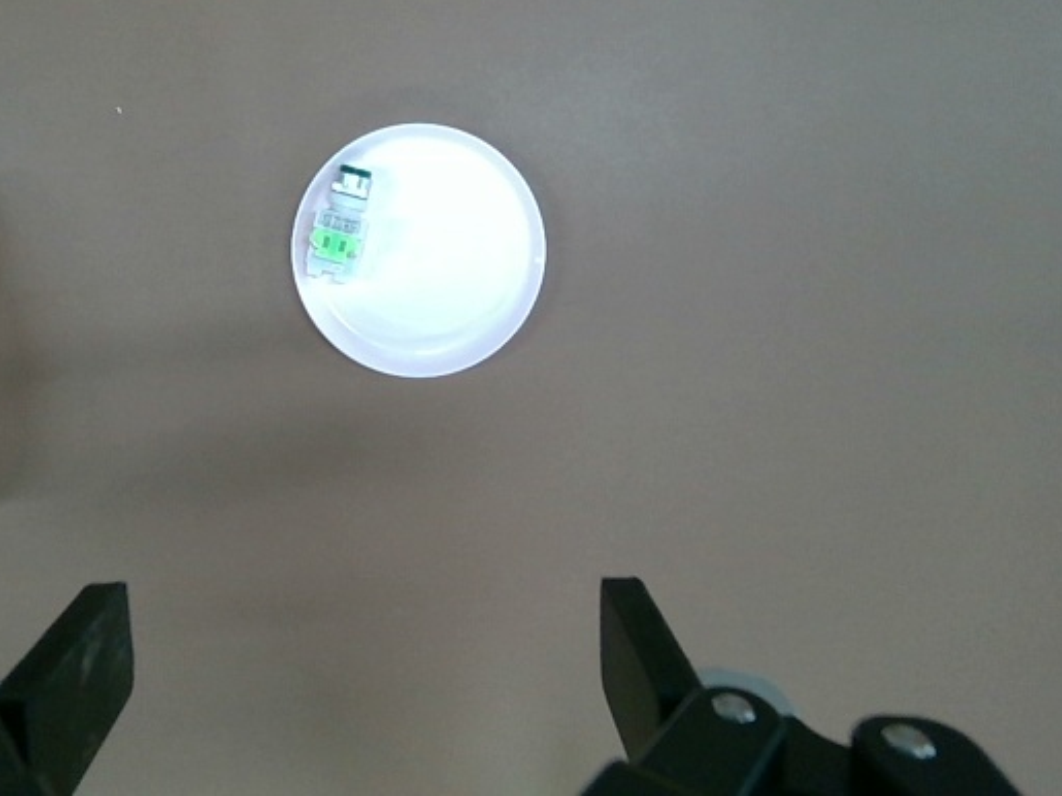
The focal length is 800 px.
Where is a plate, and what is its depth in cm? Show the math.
Pixel: (421, 271)
Opposite edges: (329, 161), (507, 339)
Size in the image = sqrt((507 - 329)^2 + (339 - 161)^2) = 252 px
Actual size ≈ 18.3 cm
Distance from the camera = focal length * actual size / size in the image = 800 * 18.3 / 252 = 58.1 cm
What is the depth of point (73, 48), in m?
0.584
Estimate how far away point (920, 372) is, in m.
0.598
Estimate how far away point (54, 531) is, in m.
0.629
